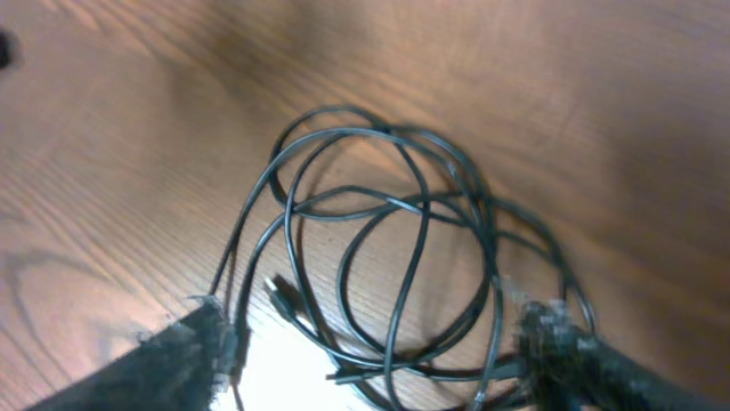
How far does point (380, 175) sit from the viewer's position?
0.28 metres

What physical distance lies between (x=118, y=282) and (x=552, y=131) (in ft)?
1.17

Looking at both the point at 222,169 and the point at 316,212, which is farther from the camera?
the point at 222,169

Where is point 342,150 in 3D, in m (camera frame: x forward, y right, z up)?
(0.291, -0.015, 0.042)

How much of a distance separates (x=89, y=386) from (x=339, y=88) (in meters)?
0.28

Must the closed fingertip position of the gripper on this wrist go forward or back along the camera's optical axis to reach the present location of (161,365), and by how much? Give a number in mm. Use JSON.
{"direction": "back", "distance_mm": 27}

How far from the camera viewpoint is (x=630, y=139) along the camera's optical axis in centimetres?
26.0

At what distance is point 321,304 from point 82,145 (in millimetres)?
263

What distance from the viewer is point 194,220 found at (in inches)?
11.66

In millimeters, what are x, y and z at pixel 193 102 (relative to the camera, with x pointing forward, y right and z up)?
(323, -148, 89)

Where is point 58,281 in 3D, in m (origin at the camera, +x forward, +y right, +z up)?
(0.303, -0.250, -0.064)

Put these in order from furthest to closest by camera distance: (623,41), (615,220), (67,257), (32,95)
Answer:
(32,95)
(67,257)
(623,41)
(615,220)

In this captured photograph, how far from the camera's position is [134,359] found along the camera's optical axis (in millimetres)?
67

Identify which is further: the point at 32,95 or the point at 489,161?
the point at 32,95

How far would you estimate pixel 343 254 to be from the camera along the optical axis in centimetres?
27.2

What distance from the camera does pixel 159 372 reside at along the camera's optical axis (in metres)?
0.07

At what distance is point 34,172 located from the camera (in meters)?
0.33

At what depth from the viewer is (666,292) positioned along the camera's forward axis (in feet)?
0.77

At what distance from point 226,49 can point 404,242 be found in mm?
234

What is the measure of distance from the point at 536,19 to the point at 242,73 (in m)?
0.25

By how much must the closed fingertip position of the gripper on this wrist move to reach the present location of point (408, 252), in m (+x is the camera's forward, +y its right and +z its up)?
(0.170, 0.034, 0.000)

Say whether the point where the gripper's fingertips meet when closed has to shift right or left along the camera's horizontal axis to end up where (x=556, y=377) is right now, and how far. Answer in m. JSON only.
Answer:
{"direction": "right", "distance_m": 0.041}

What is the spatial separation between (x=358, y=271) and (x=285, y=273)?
0.180 feet

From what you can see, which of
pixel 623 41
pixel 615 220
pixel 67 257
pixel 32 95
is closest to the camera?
pixel 615 220

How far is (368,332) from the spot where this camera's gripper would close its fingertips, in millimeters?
170

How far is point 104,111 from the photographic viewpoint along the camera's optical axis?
0.34 meters
